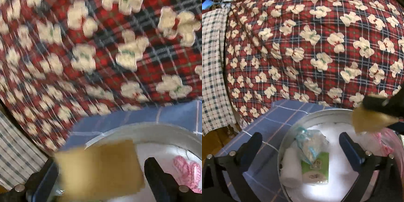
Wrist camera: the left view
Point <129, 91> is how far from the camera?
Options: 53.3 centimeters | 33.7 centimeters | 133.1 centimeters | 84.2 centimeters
33.7 centimeters
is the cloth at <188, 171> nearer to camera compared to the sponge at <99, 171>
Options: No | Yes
No
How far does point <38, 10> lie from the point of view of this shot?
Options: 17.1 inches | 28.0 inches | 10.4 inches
10.4 inches
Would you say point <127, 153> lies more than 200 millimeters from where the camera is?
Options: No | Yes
No
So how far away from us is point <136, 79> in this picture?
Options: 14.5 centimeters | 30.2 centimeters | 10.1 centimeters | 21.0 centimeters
30.2 centimeters
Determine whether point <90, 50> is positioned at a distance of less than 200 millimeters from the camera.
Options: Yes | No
No
